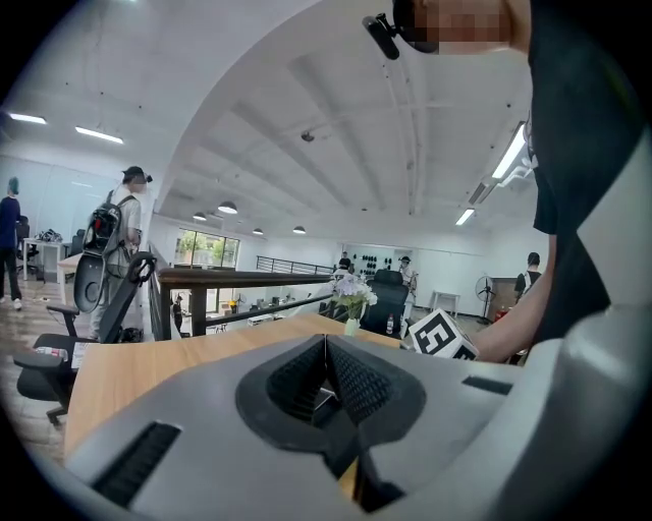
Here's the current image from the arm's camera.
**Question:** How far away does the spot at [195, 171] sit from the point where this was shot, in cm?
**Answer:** Around 348.7 centimeters.

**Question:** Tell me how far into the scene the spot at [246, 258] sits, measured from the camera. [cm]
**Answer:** 662.3 centimeters or so.

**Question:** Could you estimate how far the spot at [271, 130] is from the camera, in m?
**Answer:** Around 2.600 meters.

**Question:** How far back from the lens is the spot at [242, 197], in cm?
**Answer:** Depth: 515.0 centimeters.

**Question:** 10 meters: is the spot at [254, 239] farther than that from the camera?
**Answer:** No.

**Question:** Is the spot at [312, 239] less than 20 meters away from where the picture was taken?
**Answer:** Yes.

